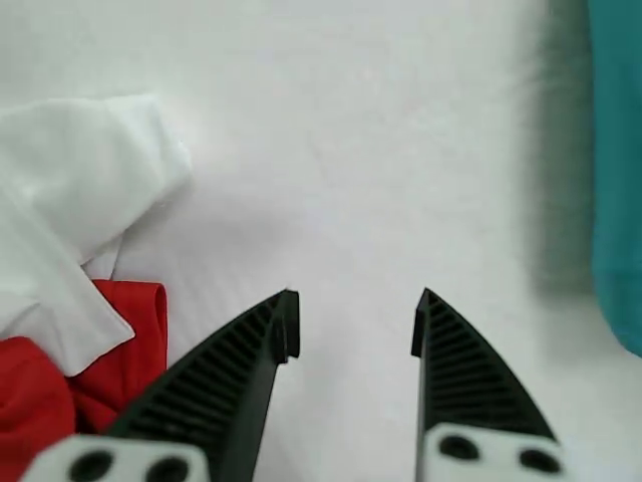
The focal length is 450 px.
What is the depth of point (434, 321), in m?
0.11
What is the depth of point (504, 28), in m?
0.16
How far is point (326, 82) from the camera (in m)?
0.17
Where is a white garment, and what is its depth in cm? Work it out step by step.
Location: (85, 165)
Opposite edges: (94, 100), (94, 359)
Span in pixels = 359 − 100 = 259 px
Physical span ≈ 10.1 cm
Distance = focal length × physical span ÷ span in pixels = 450 × 10.1 ÷ 259 = 17.5 cm
